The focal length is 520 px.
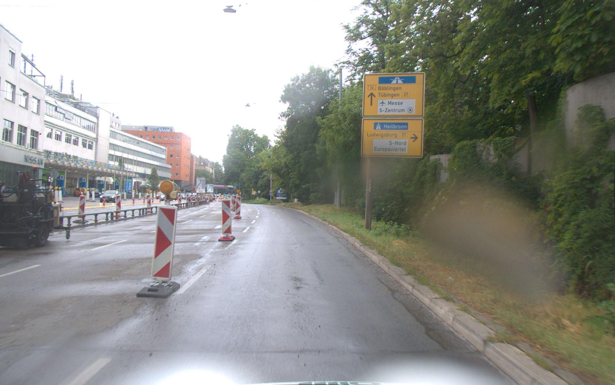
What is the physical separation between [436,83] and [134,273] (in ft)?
55.0

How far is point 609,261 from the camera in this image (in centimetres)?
818

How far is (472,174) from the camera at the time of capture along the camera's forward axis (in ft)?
54.5

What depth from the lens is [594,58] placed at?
29.0ft

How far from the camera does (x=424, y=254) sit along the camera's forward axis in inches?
486

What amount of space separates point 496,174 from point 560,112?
6.01 meters

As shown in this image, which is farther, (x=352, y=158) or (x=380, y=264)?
(x=352, y=158)

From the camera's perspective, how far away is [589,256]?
8.40 metres

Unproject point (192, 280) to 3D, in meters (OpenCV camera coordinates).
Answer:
(-2.03, 1.47, 8.72)

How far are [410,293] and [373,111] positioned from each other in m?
12.5

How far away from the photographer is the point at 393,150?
63.6 ft

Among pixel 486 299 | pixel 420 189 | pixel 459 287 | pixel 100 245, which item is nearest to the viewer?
pixel 486 299

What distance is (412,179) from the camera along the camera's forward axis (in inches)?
1007

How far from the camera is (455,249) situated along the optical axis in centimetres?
1514

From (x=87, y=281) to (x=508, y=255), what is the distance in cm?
1057

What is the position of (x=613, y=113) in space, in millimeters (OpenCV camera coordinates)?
(5003, -1194, 8584)

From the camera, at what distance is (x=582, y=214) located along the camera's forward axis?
28.6ft

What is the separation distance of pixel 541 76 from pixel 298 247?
7332 millimetres

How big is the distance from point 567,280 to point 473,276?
5.15 ft

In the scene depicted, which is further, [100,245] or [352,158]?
[352,158]

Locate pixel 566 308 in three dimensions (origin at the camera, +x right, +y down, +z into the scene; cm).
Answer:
(310, 139, 633)

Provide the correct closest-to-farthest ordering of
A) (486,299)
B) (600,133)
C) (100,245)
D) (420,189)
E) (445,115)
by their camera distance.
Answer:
(486,299), (600,133), (100,245), (420,189), (445,115)

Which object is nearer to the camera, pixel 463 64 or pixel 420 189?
pixel 463 64
